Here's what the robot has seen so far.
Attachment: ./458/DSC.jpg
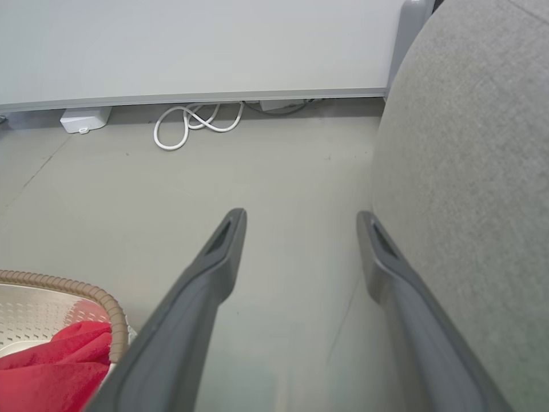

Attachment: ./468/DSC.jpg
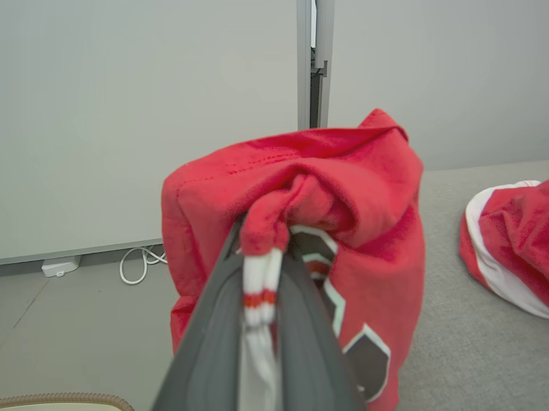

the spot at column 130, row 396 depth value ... 52 cm
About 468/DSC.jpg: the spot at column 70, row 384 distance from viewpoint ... 54 cm
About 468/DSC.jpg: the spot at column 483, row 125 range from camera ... 78 cm
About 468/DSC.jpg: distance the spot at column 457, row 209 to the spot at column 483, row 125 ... 60 cm
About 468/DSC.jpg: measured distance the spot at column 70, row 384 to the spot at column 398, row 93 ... 98 cm
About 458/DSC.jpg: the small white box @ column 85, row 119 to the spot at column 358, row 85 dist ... 64 cm
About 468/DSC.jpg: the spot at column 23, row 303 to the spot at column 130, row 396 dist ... 47 cm
